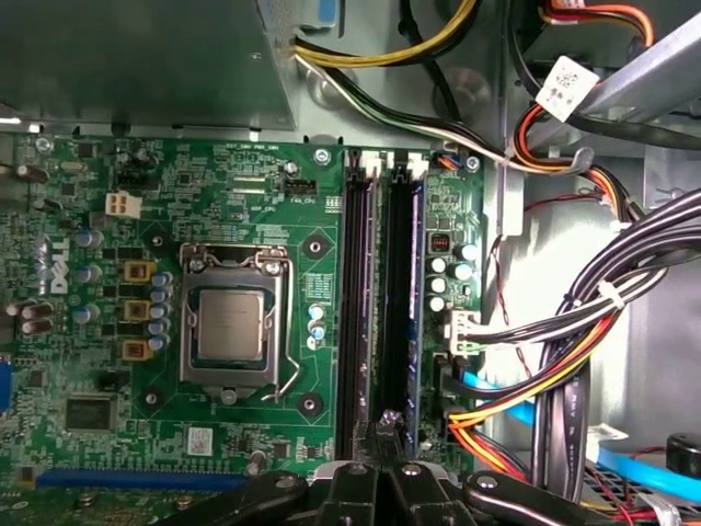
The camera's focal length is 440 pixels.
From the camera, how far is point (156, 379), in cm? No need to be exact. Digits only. 21
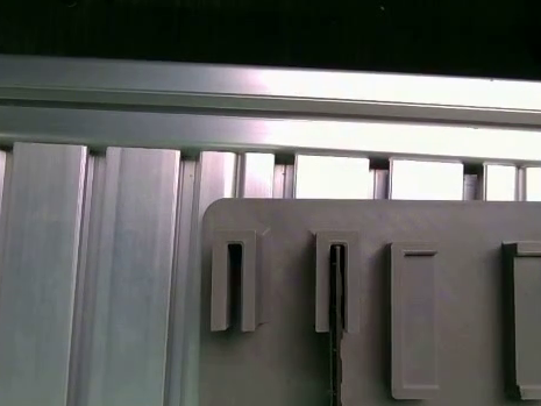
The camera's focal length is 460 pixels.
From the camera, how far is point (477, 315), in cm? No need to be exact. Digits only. 18
